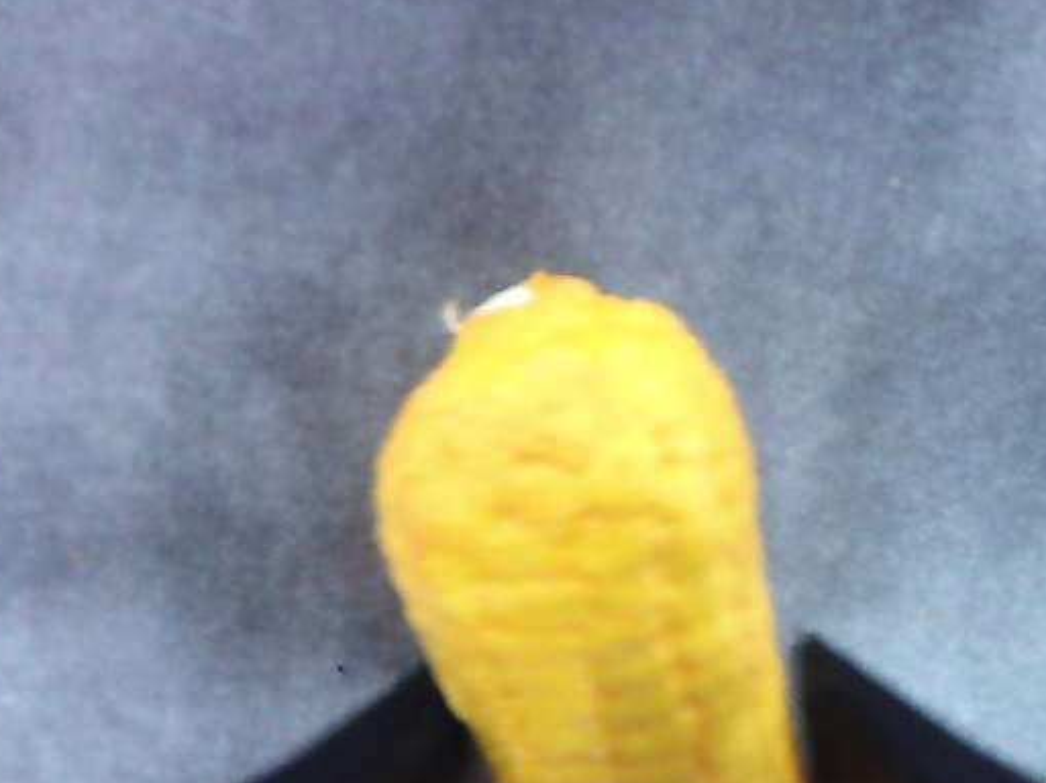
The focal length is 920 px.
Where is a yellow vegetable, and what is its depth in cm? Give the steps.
Pixel: (584, 643)
Opposite edges: (437, 677), (772, 604)
Span in the image = √((772 − 437)² + (677 − 604)²) = 343 px
Physical span ≈ 4.1 cm
Depth = focal length × physical span ÷ span in the image = 920 × 4.1 ÷ 343 = 11.0 cm
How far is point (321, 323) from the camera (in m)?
0.13
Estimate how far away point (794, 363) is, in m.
0.14
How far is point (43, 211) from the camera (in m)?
0.12
